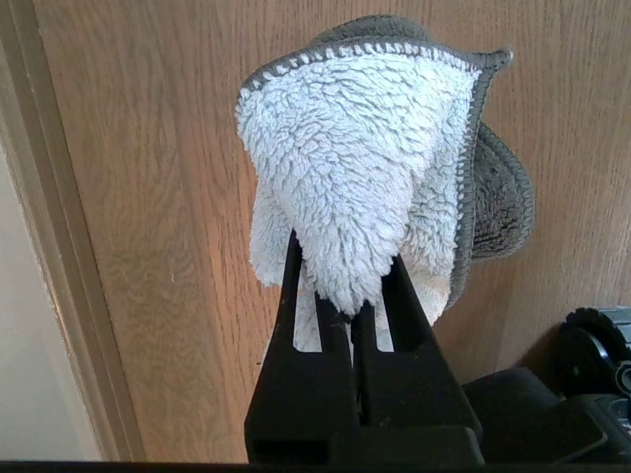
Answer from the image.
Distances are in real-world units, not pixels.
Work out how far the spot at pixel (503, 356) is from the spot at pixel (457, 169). 0.517 metres.
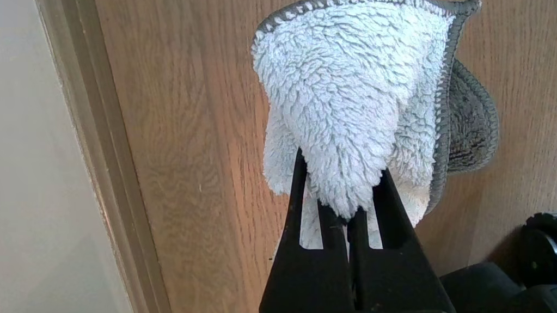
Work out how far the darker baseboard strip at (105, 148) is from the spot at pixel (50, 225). 0.105 metres.
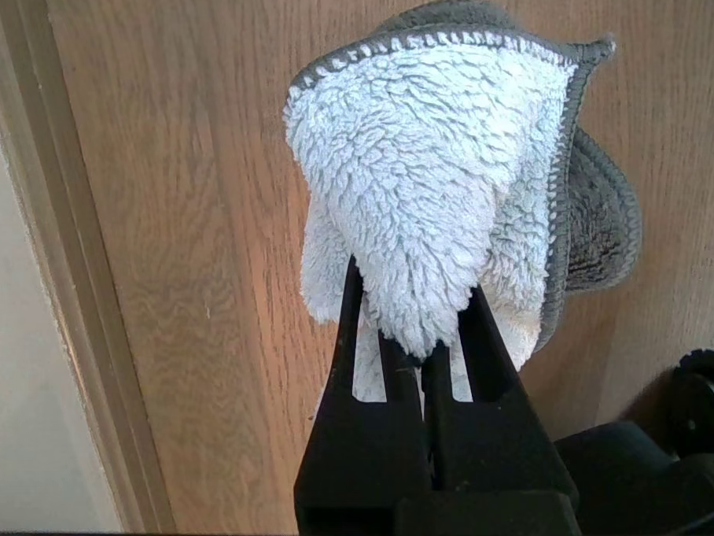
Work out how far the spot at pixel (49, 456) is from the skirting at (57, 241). 0.184 metres.
